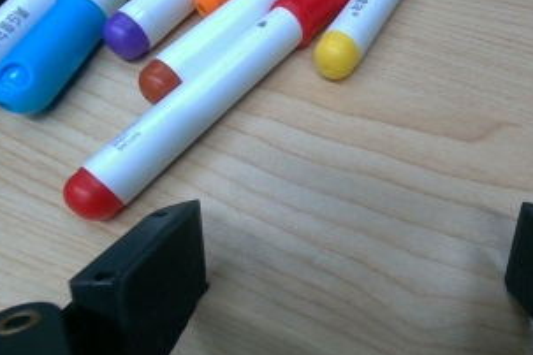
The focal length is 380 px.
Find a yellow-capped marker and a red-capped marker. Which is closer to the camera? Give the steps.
Yellow-capped marker: at (350, 34), depth ≈ 12.6 cm
Red-capped marker: at (122, 167), depth ≈ 10.4 cm
Comparison: 10.4 < 12.6
Closer: red-capped marker
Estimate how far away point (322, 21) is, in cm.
13.8
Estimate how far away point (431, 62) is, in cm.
13.9
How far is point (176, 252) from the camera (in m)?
0.077
